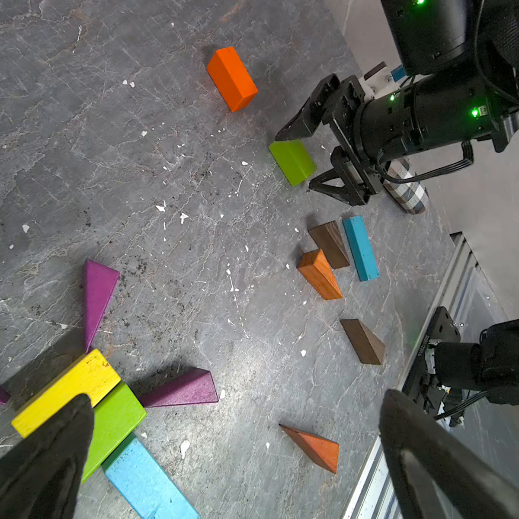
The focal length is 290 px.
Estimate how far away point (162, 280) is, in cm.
27.2
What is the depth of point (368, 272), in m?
0.414
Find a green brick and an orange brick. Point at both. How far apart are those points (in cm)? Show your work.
Green brick: at (294, 159), depth ~ 36.7 cm
Orange brick: at (227, 71), depth ~ 33.6 cm
Gap across the image ~ 12.0 cm
Depth gap = 36.7 - 33.6 = 3.1 cm
Total distance = sqrt(gap across the image**2 + depth gap**2) = sqrt(12.0**2 + 3.1**2) = 12.4 cm
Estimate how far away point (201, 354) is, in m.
0.276
